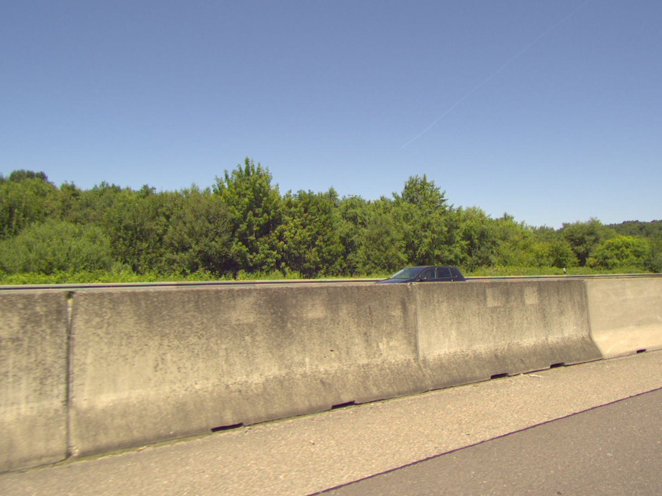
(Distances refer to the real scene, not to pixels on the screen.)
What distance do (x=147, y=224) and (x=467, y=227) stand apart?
4059 cm

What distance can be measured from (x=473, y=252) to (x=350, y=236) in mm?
16483

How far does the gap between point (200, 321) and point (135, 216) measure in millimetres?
36271

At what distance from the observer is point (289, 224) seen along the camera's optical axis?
4149 centimetres

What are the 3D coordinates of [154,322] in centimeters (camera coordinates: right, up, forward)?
(-145, -59, 365)

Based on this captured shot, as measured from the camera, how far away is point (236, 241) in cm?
4058

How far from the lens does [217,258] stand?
127 ft

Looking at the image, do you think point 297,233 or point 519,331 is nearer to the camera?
point 519,331

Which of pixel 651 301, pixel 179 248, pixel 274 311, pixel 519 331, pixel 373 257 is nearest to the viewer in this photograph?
pixel 274 311

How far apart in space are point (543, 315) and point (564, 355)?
0.58 metres

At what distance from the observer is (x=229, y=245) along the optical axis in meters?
38.9

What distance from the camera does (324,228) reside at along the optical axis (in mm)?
43471

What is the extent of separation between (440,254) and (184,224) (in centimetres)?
3243

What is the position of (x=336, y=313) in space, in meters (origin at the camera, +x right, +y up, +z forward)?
(0.05, -0.65, 4.68)

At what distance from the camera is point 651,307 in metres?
8.23

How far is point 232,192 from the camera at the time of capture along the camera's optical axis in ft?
136

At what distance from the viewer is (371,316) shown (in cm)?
495

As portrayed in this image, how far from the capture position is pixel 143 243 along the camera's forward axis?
36259mm

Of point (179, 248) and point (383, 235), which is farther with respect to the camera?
point (383, 235)

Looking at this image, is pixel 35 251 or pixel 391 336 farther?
pixel 35 251

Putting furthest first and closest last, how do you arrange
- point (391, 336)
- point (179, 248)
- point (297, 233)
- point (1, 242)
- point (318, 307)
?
point (297, 233)
point (179, 248)
point (1, 242)
point (391, 336)
point (318, 307)

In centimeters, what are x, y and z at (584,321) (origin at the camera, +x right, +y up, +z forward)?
(390, -108, 711)

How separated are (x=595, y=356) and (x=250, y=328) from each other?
549 cm
